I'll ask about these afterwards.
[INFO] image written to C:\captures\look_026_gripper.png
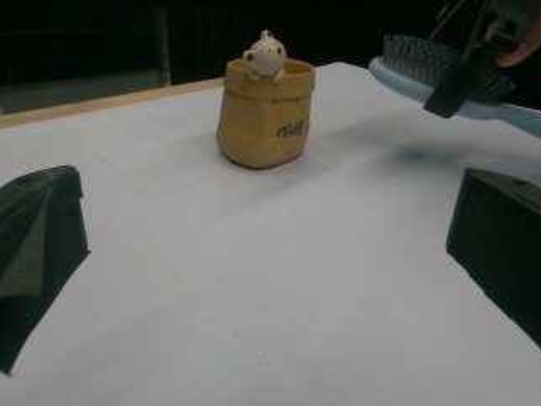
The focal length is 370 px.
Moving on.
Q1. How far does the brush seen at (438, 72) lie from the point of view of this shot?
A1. 31.7 cm

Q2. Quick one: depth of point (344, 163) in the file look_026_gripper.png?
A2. 34.4 cm

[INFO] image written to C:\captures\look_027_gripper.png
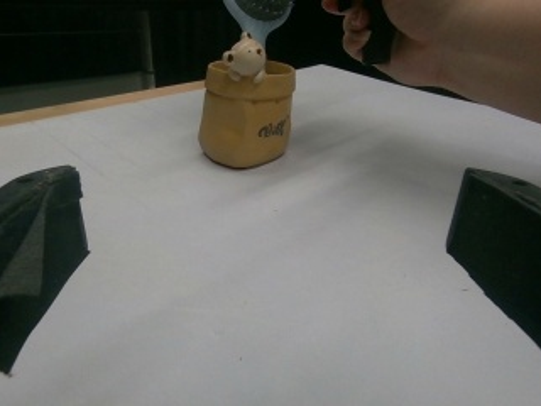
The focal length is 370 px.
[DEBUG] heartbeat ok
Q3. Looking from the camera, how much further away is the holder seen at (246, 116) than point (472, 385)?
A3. 13.1 cm

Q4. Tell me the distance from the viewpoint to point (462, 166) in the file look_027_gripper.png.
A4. 36.7 cm

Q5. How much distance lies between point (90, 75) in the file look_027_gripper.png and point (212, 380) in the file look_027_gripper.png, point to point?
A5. 187.7 cm

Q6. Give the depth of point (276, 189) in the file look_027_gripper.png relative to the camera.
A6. 29.6 cm

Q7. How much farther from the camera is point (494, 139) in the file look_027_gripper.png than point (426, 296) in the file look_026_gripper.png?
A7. 23.9 cm

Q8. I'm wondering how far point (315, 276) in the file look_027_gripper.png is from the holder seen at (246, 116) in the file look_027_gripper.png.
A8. 14.6 cm

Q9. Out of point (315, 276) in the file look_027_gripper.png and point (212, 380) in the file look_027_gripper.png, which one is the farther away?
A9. point (315, 276) in the file look_027_gripper.png

